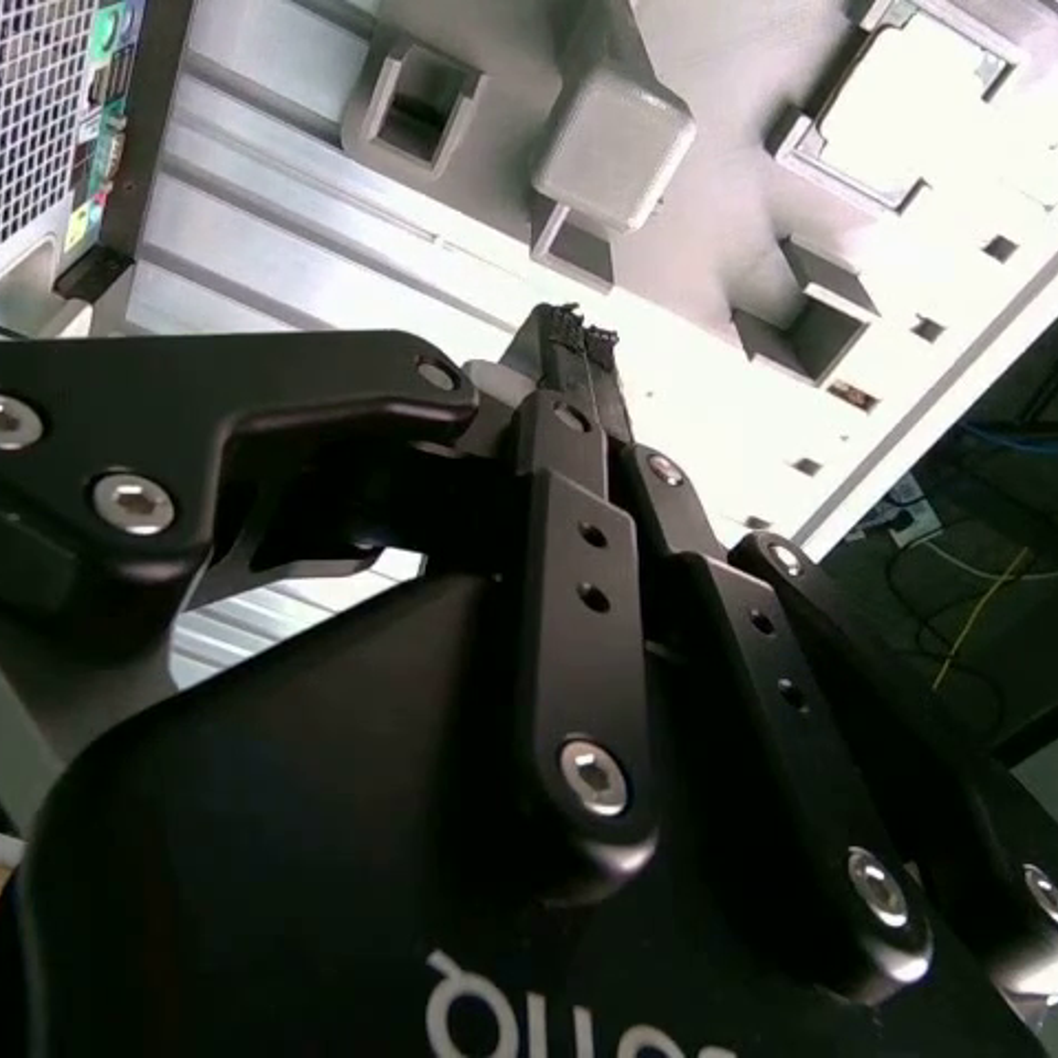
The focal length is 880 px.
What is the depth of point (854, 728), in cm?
11.1
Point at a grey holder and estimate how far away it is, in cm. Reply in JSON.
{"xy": [836, 318], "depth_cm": 33.6}
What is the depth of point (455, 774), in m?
0.074
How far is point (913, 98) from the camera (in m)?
0.292
